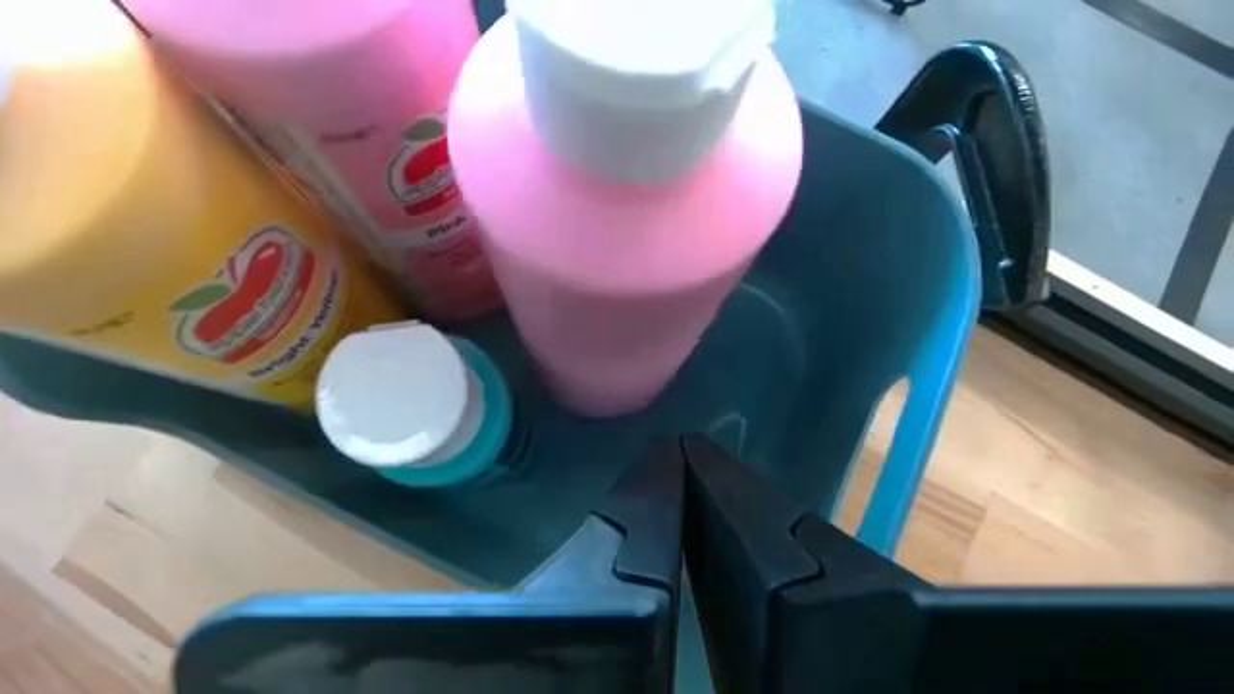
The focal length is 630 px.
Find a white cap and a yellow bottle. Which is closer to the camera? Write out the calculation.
White cap: pixel (403, 403), depth ~ 11.1 cm
Yellow bottle: pixel (134, 251), depth ~ 8.7 cm
Depths: 8.7 < 11.1
Answer: yellow bottle
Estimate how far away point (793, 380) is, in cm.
21.6
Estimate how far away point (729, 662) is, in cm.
7.5
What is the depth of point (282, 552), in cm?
19.8
